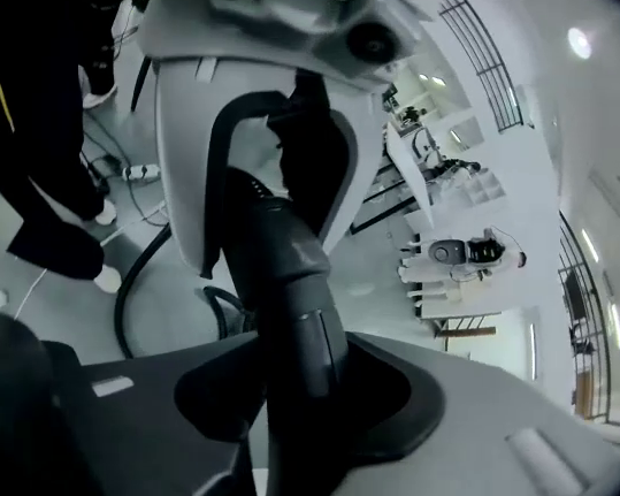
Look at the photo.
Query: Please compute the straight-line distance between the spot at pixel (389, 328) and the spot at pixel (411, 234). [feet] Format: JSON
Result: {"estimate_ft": 6.5}
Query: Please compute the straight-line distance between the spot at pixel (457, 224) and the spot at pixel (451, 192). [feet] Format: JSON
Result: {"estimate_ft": 2.6}
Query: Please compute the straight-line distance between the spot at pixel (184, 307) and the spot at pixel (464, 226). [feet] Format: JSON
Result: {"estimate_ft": 11.9}
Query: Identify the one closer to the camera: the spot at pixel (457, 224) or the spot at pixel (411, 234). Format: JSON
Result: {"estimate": "spot at pixel (457, 224)"}
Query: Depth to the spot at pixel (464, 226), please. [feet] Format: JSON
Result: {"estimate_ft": 7.7}
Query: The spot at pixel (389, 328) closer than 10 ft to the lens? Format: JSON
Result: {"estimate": true}
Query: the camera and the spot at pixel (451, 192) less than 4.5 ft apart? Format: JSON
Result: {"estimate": false}
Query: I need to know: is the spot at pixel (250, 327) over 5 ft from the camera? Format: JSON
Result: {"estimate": false}
